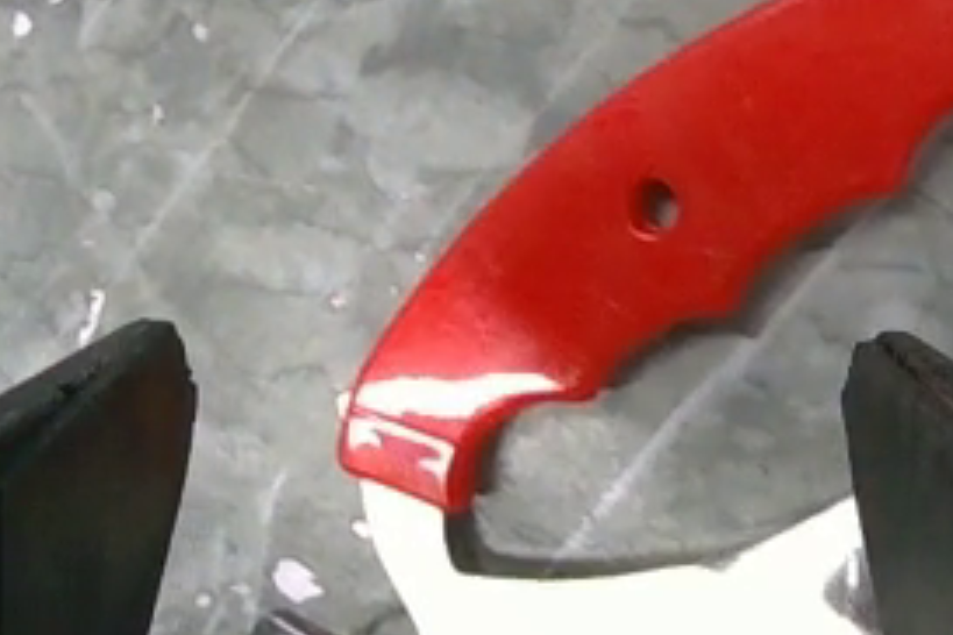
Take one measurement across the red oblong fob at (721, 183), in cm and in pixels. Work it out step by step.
Physical size ~ 2.7 cm
Opposite edges: (647, 69), (771, 260)
Size in the image = sqrt((771 - 647)**2 + (260 - 69)**2) = 228 px
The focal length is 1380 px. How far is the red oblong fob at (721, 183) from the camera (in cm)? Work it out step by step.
Distance from the camera = focal length * physical size / size in the image = 1380 * 2.7 / 228 = 16.3 cm
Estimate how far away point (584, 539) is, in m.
0.179
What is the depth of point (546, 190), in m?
0.171
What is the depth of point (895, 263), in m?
0.159
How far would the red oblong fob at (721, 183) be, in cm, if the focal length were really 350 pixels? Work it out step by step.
Distance from the camera = focal length * physical size / size in the image = 350 * 2.7 / 228 = 4.1 cm
